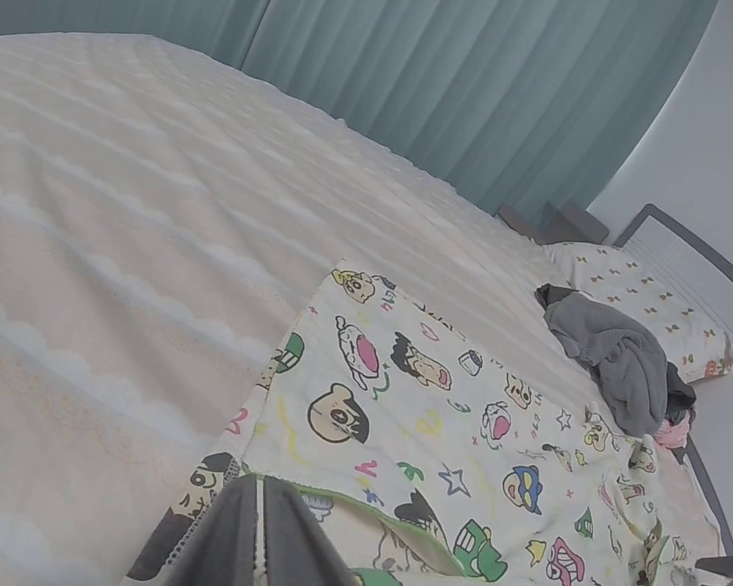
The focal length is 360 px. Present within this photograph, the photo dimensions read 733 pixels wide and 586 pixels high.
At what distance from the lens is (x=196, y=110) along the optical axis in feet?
1.579

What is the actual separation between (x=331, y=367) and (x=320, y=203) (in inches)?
10.81

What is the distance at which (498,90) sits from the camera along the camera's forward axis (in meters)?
1.365

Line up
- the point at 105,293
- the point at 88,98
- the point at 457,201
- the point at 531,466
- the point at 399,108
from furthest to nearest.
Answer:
the point at 399,108
the point at 457,201
the point at 88,98
the point at 531,466
the point at 105,293

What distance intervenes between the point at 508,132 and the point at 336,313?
1.518 m

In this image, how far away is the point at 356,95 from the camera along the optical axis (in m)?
1.328

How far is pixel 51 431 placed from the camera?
0.101 meters

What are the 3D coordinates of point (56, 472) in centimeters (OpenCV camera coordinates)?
(-11.3, 7.2, 9.2)

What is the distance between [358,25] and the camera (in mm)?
1174

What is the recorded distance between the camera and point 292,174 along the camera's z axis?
483 millimetres

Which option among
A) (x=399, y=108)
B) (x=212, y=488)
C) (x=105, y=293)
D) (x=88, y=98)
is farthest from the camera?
(x=399, y=108)

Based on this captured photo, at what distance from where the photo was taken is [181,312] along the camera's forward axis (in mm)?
195

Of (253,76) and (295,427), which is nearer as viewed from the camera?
(295,427)

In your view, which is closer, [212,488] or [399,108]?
[212,488]

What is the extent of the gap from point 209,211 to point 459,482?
28.8cm

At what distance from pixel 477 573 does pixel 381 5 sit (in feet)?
5.093

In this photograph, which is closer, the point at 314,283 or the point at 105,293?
the point at 105,293

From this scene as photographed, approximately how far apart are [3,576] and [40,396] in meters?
0.077

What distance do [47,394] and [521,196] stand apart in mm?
1908

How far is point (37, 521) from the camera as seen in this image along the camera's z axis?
0.076 m

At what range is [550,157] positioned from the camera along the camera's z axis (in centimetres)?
159.7

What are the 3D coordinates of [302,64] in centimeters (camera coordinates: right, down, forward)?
(-20.0, -88.7, 122.9)

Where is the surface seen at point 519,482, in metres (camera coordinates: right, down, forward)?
(0.124, 0.142, 0.258)
